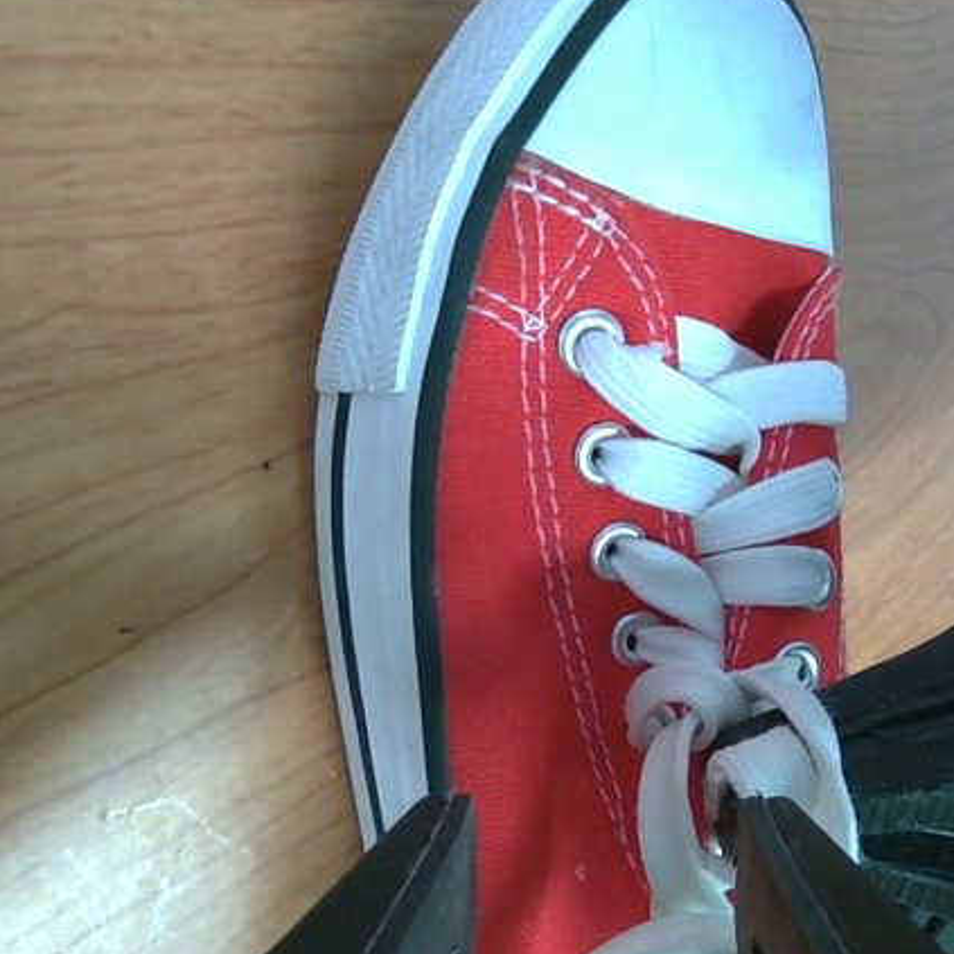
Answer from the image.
gripper advance to level with the white rubber toe cap @ (689, 111) = 68 millimetres
Image up/down needed from the gripper's centerline for the shoe @ (578, 380) = up
offset from gripper axis to the white rubber toe cap @ (689, 111) = right 11 millimetres, up 73 millimetres
gripper aim correction toward the white sole @ (389, 296) = left 30 millimetres, up 50 millimetres
gripper lateral delta to the shoe @ (578, 380) = left 5 millimetres
